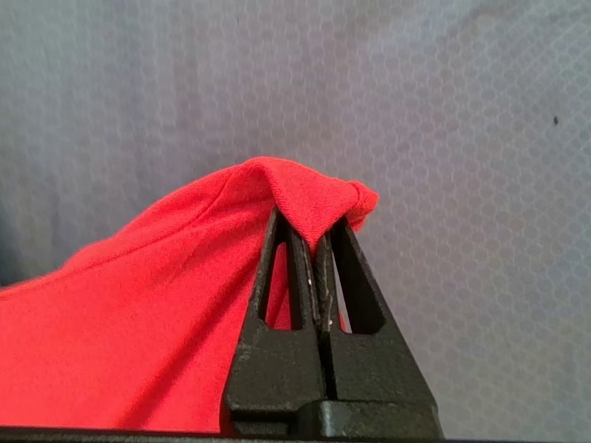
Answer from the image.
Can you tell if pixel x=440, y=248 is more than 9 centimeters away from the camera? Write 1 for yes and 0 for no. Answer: 1
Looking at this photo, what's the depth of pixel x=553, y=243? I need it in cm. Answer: roughly 20.8 centimeters
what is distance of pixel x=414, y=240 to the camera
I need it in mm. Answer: roughly 201 millimeters
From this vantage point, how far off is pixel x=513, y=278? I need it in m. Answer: roughly 0.204 meters
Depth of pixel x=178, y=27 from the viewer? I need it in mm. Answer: roughly 198 millimeters
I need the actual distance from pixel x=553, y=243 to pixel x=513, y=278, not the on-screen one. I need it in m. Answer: roughly 0.028 meters
